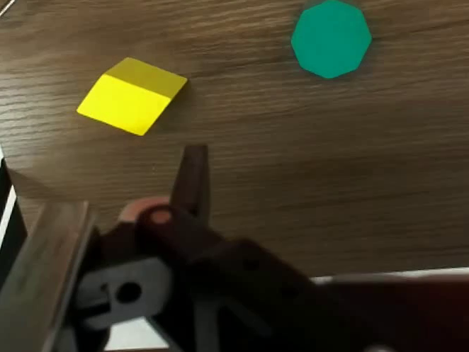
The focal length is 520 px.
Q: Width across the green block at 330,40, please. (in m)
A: Around 0.038 m, I'd say.
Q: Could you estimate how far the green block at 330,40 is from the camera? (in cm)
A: I'd estimate 26.5 cm.
